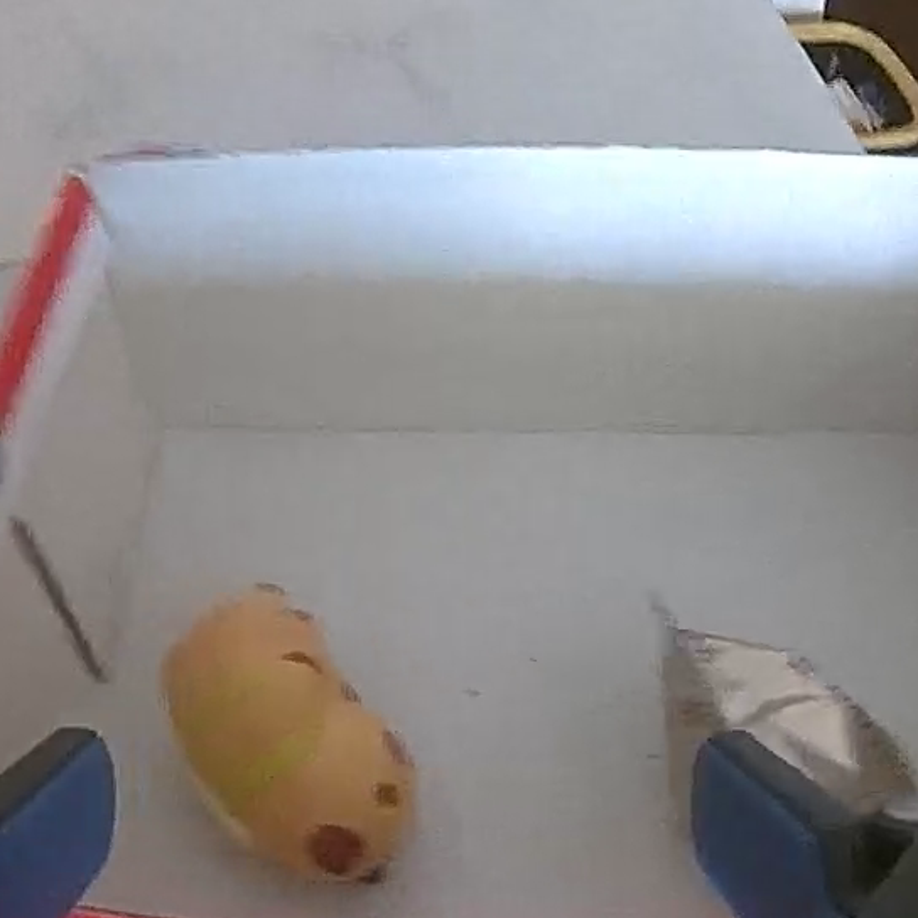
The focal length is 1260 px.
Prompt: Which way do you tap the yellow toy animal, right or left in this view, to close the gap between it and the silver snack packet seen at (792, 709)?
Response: right

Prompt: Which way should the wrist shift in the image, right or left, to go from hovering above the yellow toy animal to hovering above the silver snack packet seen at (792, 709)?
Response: right

